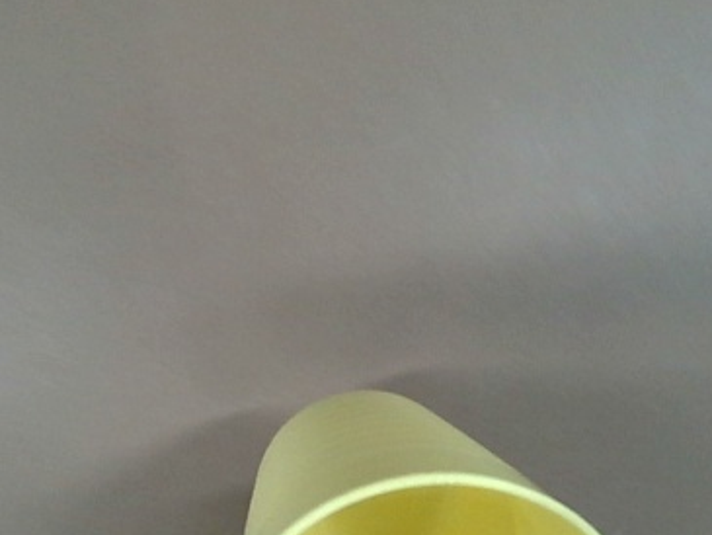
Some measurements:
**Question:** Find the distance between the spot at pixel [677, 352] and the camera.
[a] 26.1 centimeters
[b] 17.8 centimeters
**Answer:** [a]

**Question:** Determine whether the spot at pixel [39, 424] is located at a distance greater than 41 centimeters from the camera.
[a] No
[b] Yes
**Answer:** [a]

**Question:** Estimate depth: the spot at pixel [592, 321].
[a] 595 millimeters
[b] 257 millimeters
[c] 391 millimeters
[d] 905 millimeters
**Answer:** [b]

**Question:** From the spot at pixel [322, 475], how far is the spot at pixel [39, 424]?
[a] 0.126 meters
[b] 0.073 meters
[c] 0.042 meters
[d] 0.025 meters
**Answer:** [a]

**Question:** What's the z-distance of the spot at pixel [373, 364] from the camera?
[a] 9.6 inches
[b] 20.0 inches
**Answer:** [a]

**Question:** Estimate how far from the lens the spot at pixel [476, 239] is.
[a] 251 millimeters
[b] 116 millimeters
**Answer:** [a]

